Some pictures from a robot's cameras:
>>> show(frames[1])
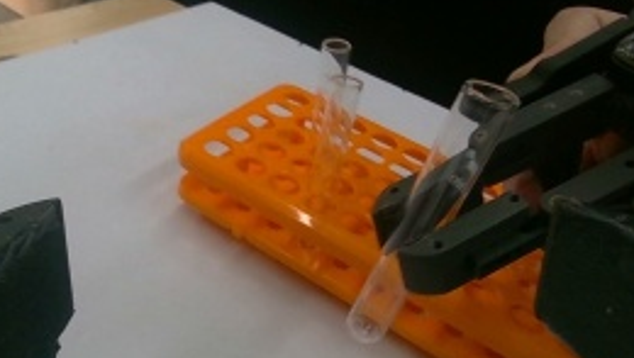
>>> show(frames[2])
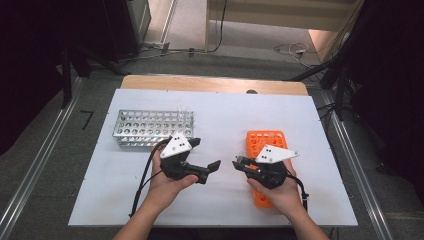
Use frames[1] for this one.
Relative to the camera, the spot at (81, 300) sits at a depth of 250 millimetres.
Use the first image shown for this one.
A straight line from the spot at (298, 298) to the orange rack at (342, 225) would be 49 millimetres long.
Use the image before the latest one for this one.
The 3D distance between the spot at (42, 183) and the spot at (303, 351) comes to 189 millimetres.
